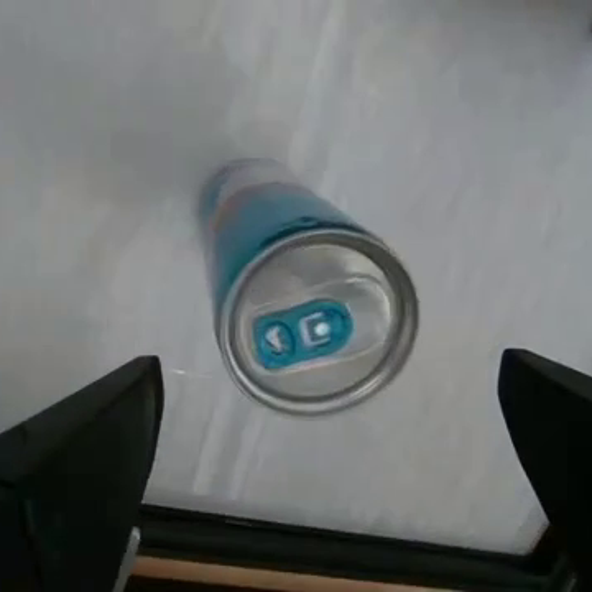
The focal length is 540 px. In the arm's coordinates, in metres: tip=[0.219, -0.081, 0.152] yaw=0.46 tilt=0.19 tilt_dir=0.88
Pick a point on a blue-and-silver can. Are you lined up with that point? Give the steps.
Blue-and-silver can: at (311, 321)
Where the gripper would land: (298, 340)
Offset right in the picture ≈ 0.004 m
Offset up in the picture ≈ 0.005 m
Picture right, in the arm's axes = (cos(yaw), sin(yaw)) = (cos(0.46), sin(0.46)) = (0.896, 0.444)
Picture up, in the arm's axes = (-sin(yaw), cos(yaw)) = (-0.444, 0.896)
Move = offset right × picture right + offset up × picture up = 0.004 × (0.896, 0.444) + 0.005 × (-0.444, 0.896) = (0.001, 0.006) m
Goal = tip + move = (0.219, -0.081) + (0.001, 0.006) = (0.220, -0.075) m
Distance to move = √(0.001² + 0.006²) = 0.006 m
Lined up (within 0.02 m)? 0.006 < 0.02, so yes
